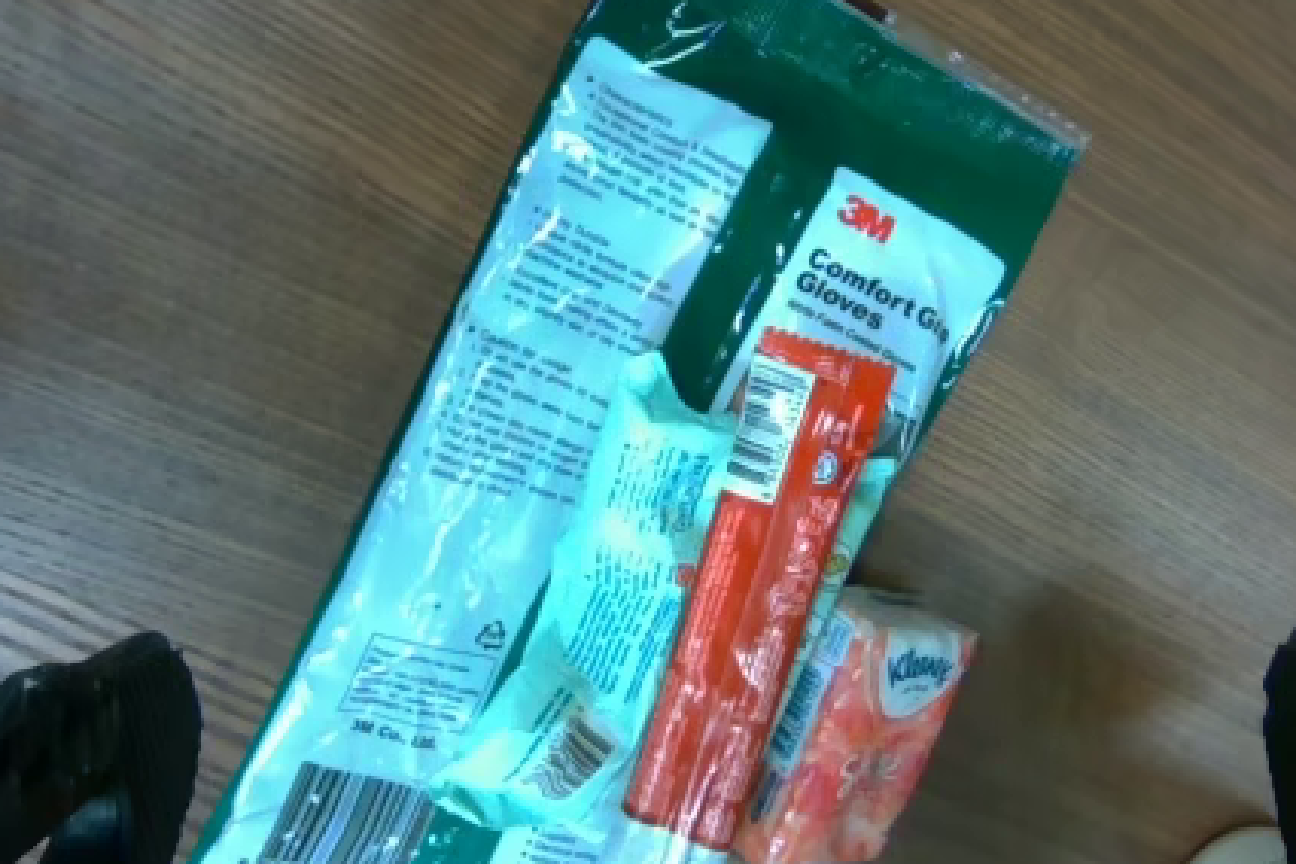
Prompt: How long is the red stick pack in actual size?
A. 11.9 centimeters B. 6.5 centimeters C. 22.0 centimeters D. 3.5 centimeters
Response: A.

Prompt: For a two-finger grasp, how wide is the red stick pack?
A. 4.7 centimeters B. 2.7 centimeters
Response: B.

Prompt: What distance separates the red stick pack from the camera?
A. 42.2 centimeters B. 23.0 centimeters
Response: B.

